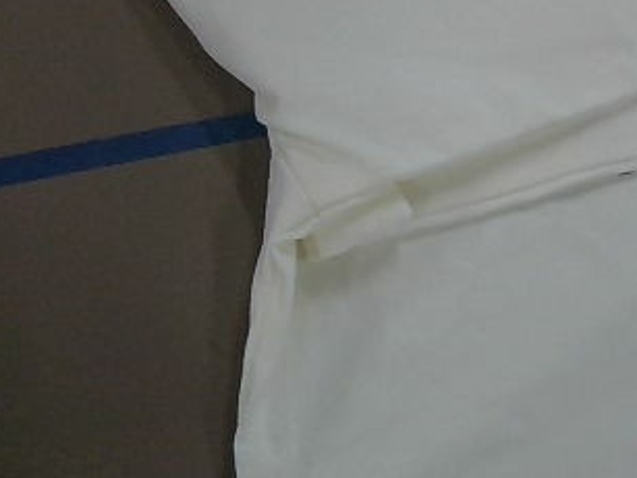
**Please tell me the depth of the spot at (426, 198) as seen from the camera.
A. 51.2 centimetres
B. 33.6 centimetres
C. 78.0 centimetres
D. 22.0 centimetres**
B.

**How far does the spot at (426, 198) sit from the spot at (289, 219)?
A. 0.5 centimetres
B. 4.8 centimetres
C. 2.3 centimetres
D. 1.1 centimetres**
B.

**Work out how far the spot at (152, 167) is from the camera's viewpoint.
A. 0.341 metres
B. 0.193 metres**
A.

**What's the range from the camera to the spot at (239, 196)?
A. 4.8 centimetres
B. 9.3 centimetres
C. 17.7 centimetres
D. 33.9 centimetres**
D.

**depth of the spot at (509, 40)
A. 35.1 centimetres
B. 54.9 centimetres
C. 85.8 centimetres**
A.

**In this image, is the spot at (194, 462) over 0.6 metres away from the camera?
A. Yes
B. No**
B.

